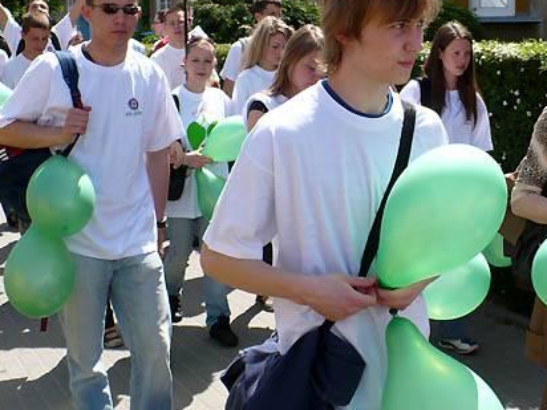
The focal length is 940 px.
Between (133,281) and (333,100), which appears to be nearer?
(333,100)

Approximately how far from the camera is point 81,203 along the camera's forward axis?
3742 mm

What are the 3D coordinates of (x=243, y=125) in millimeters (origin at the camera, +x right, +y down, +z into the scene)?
(-170, -457, 5424)

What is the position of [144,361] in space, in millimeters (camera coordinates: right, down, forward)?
(-528, 641, 3901)

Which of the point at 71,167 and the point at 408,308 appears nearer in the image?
the point at 408,308

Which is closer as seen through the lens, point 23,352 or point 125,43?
point 125,43

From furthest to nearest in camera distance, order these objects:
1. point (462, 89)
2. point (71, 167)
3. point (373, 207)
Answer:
point (462, 89) > point (71, 167) > point (373, 207)

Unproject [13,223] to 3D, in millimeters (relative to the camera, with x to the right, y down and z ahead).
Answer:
(-2524, 181, 9350)

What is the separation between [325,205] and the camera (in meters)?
2.31

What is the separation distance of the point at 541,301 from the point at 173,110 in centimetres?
177

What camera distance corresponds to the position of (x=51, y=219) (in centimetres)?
376

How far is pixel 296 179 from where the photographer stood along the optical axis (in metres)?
2.30

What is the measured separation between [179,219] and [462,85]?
197cm

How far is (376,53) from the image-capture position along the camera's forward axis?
2.31 m

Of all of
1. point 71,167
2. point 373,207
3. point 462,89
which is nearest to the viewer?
point 373,207

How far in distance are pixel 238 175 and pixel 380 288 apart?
45 cm

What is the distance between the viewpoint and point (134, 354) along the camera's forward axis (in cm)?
393

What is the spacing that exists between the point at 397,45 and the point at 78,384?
2.33 m

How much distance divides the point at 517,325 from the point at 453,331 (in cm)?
66

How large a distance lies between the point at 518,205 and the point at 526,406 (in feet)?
5.66

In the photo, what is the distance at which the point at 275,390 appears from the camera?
7.46 feet

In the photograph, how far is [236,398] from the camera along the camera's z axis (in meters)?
2.45

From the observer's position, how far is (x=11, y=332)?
6.51 metres
